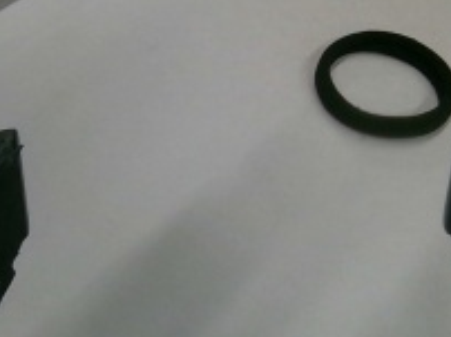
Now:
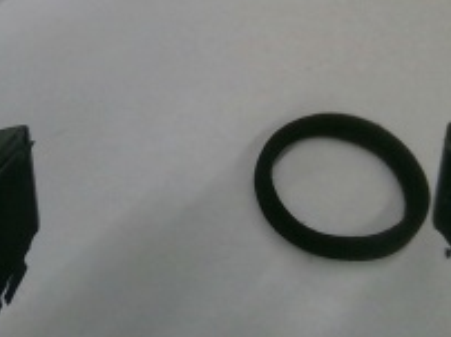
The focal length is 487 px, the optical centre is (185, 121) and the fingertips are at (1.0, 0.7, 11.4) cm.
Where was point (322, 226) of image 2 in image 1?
[373, 109]
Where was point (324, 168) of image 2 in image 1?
[372, 72]
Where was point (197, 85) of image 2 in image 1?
[264, 13]
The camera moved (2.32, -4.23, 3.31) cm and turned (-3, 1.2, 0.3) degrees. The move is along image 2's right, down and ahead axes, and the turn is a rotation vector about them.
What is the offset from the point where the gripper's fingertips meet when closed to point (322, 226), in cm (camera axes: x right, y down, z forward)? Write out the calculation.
In image 1: (373, 109)
Lens distortion: small
Without the rotation = (373, 109) rotated by (3, -1.2, -0.3) degrees = (362, 83)
Disparity in y = 83 - 226 = -143 px
Pixels from centre = 83 - 121 = -38 px
Depth = (focal length · move down - pixels from centre · move ahead) / disparity = (487 · (-4.23) - (-38) · 3.31) / (-143) = (-2060.01 - (-125.78)) / (-143) = -1934.23 / (-143) = 13.5 cm
Right of the camera = (x - centre x) · depth / focal length = (322 - 185) · 13.5 / 487 = 3.8 cm
Down from the camera = (y - centre y) · depth / focal length = (226 - 121) · 13.5 / 487 = 2.9 cm
Offset = (right, down, depth) - fingertips = (3.8, 2.9, 13.5) - (1.0, 0.7, 11.4) = (2.8, 2.2, 2.1) cm
Between the fingers? no
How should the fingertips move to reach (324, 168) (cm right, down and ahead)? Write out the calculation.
In image 1: (372, 72)
Lens distortion: small
Without the rotation = (372, 72) rotated by (3, -1.2, -0.3) degrees = (361, 46)
Disparity in y = 46 - 168 = -122 px
Pixels from centre = 46 - 121 = -75 px
Depth = (focal length · move down - pixels from centre · move ahead) / disparity = (487 · (-4.23) - (-75) · 3.31) / (-122) = (-2060.01 - (-248.25)) / (-122) = -1811.76 / (-122) = 14.9 cm
Right of the camera = (x - centre x) · depth / focal length = (324 - 185) · 14.9 / 487 = 4.3 cm
Down from the camera = (y - centre y) · depth / focal length = (168 - 121) · 14.9 / 487 = 1.4 cm
Offset = (right, down, depth) - fingertips = (4.3, 1.4, 14.9) - (1.0, 0.7, 11.4) = (3.3, 0.7, 3.5) cm
Between the fingers? no
